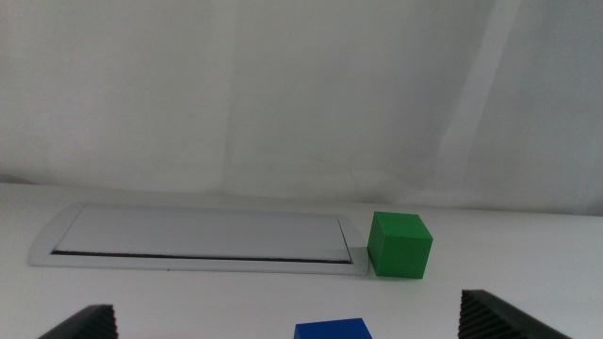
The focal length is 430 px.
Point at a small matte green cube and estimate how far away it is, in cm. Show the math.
Position in the image: (400, 239)
Edge pixels: (397, 276), (402, 214)
Apparent size = sqrt((402 - 397)**2 + (276 - 214)**2) = 62 px
Physical size ~ 6.5 cm
Distance = focal length * physical size / apparent size = 430 * 6.5 / 62 = 45.1 cm
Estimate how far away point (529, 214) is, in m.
0.600
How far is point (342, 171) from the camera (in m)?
0.580
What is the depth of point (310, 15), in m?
0.486
